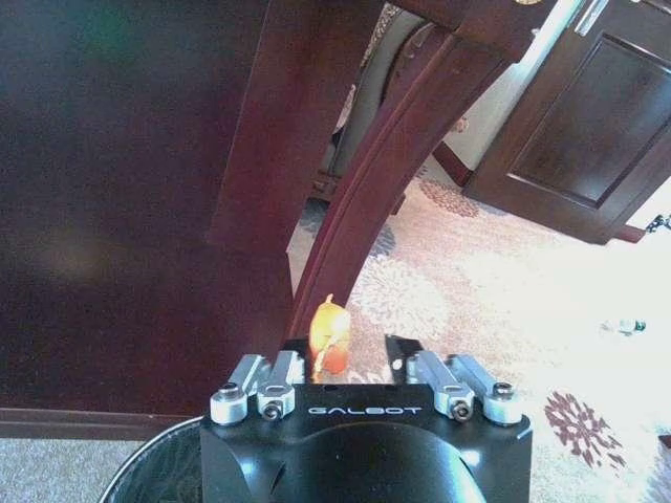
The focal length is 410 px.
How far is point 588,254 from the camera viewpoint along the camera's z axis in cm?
201.1

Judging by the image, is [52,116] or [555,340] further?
[555,340]

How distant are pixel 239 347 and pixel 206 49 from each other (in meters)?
0.504

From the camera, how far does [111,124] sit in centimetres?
69.6

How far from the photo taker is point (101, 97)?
0.667 meters

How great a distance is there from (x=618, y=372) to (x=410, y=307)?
75.0cm

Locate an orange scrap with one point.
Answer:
[330, 333]

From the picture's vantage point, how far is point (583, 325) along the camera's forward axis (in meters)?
1.446

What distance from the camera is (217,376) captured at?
0.679 metres

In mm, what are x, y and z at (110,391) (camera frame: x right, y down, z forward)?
(-325, 203, 600)

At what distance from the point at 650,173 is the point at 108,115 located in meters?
2.243

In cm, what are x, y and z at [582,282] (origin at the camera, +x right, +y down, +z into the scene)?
(106.4, 12.0, 172.2)

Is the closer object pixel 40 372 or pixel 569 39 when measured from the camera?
pixel 40 372

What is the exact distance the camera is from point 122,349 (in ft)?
2.134

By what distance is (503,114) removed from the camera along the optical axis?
6.035 feet

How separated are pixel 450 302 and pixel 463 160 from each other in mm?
1071

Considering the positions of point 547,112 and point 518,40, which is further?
point 547,112

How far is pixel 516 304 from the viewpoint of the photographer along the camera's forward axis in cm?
137.4
